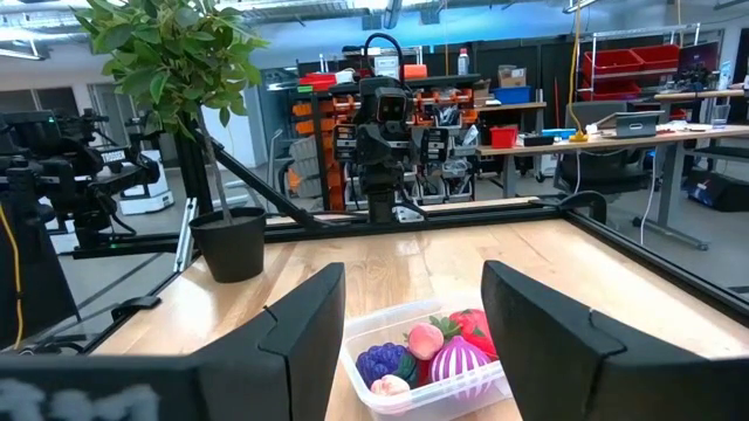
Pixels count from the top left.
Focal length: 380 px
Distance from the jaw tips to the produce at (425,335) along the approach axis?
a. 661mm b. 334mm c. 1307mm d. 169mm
d.
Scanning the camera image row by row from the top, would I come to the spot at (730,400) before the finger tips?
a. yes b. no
b.
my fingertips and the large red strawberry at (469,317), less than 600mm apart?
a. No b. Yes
b.
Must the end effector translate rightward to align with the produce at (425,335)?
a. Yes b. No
a.
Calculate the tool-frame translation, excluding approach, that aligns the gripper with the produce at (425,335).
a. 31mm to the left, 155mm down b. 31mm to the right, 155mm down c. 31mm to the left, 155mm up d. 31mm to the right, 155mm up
b.
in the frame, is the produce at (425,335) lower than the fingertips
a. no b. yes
b.
